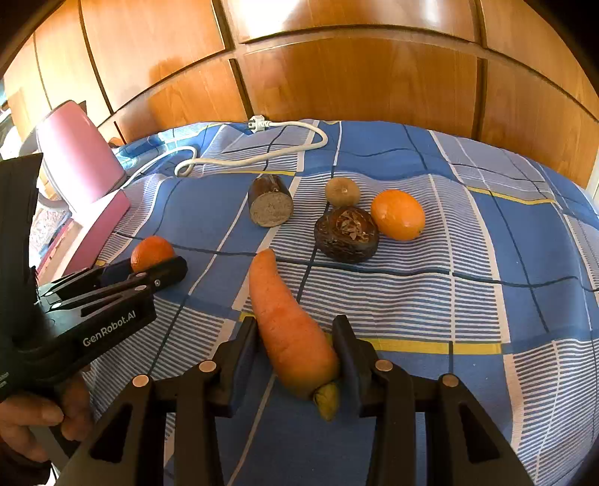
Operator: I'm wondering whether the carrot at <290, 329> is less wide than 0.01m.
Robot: no
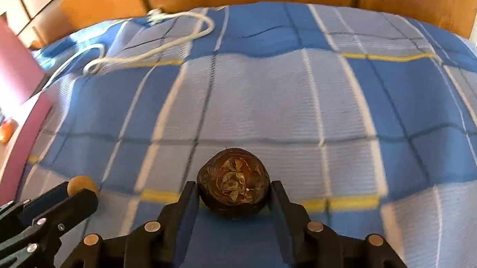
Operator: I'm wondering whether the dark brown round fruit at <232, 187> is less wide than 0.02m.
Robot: no
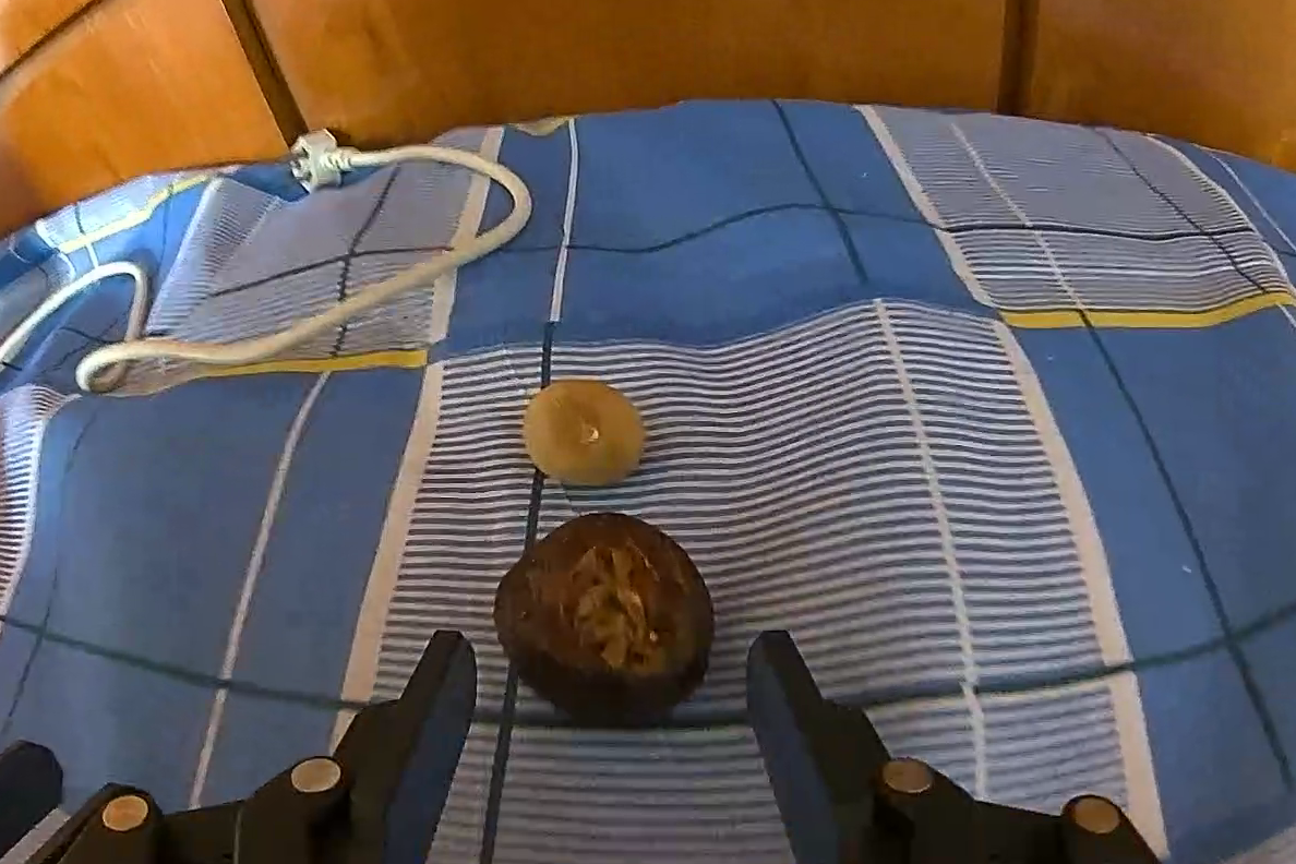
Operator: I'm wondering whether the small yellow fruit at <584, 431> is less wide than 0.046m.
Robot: yes
